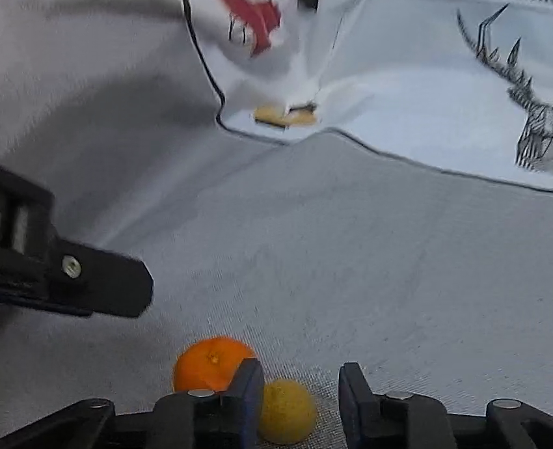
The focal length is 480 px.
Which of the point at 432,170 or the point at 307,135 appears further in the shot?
the point at 307,135

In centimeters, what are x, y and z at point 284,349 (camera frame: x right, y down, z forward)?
(0.4, 6.1, 23.6)

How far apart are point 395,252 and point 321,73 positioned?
274 millimetres

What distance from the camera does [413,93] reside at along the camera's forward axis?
432 millimetres

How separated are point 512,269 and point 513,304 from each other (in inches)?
1.10

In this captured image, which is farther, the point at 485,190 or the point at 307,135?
the point at 307,135

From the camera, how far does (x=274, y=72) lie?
455 millimetres

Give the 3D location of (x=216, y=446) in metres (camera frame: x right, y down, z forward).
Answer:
(-0.013, 0.045, 0.091)

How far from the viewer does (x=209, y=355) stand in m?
0.199

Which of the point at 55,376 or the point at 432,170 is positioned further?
the point at 432,170

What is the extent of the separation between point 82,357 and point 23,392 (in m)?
0.040

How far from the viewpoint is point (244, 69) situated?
407 mm

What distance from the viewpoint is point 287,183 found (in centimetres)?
33.5

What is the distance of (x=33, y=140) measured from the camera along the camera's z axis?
0.244 metres

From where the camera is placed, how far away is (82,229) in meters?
0.312

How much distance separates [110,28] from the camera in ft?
0.943

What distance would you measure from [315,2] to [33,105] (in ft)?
0.998

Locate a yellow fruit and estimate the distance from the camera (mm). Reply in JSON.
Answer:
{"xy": [287, 410], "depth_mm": 188}
